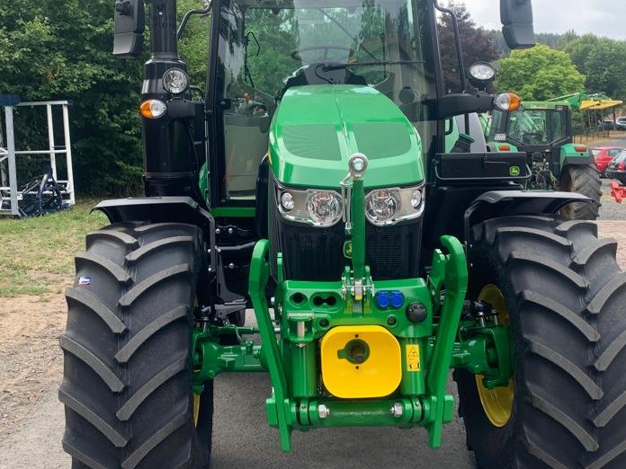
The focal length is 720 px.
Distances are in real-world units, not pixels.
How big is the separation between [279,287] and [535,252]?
44.2 inches

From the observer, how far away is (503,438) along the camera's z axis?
3.20 metres

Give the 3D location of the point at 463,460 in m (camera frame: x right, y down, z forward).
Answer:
(0.78, 1.17, 3.76)

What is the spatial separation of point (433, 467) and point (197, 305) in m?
1.45

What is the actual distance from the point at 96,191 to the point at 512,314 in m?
16.4

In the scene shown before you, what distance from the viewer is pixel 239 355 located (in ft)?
10.8

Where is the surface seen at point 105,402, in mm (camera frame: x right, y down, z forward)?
(-828, 672, 2863)

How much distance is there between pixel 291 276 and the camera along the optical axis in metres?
3.16

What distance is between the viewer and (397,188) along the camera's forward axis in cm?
305

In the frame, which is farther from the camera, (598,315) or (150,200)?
(150,200)

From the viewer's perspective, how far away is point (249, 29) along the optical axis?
173 inches

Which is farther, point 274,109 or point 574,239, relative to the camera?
point 274,109

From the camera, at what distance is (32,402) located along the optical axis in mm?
4759

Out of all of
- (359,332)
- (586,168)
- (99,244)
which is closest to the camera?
(359,332)

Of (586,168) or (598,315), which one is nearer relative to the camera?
(598,315)

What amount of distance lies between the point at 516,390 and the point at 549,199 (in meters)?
1.01

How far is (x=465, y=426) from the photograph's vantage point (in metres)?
3.82

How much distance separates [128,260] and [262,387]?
7.21ft

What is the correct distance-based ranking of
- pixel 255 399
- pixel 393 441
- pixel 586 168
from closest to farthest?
pixel 393 441 → pixel 255 399 → pixel 586 168

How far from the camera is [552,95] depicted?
58.8 meters

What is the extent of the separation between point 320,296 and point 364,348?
269mm

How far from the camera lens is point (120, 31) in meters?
3.98

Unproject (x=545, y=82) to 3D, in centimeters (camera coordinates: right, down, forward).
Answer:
(1885, -1238, 5861)
